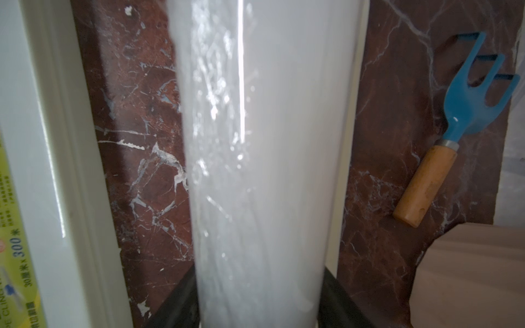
<question>How far does the wooden handle extend at its longest?</question>
<answer>roughly 3.2 inches</answer>
<question>Need depth of the wooden handle from the camera.</question>
<answer>roughly 7.1 inches</answer>
